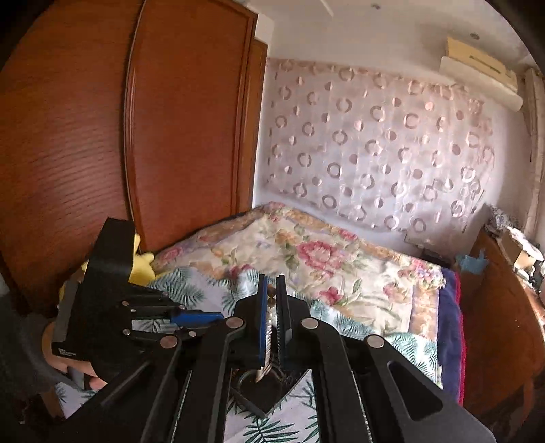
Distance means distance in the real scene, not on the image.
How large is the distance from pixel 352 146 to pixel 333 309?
1507mm

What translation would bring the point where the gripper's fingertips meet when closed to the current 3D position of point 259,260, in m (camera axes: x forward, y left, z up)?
(0.862, 0.061, -0.111)

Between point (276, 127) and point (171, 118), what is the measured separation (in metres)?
1.44

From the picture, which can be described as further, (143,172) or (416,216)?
(416,216)

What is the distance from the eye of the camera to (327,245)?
119.8 cm

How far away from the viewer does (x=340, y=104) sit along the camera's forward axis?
62.73 inches

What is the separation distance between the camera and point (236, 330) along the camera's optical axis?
0.07 metres

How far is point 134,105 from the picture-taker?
59.9 centimetres

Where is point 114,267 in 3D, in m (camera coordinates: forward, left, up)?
(0.092, 0.088, -0.021)

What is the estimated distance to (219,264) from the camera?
0.89m

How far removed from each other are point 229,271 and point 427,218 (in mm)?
1732

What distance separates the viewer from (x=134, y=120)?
2.086 ft

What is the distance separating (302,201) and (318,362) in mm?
2168

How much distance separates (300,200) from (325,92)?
3.777 ft

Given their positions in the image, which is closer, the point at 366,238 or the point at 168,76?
the point at 168,76

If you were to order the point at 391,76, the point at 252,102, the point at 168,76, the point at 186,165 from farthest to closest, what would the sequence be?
the point at 252,102 → the point at 391,76 → the point at 186,165 → the point at 168,76

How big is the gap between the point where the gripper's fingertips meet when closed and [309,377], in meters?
0.27

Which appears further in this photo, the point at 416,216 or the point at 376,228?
the point at 376,228

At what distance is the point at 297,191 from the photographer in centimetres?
217.4

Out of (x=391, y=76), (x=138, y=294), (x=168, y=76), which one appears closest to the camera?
(x=138, y=294)

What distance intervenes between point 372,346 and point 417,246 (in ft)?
6.83

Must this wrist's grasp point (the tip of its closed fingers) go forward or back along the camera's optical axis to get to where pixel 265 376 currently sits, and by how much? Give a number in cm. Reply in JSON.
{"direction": "forward", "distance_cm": 14.0}

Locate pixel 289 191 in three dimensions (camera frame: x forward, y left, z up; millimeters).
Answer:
(2227, -189, 407)

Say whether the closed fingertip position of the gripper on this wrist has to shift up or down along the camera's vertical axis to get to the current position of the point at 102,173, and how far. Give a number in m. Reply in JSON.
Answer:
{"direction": "up", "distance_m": 0.264}

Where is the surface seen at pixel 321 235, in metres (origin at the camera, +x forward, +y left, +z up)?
(1.280, -0.310, -0.035)

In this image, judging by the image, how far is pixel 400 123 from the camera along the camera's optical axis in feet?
4.51

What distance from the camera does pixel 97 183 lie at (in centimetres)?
62.1
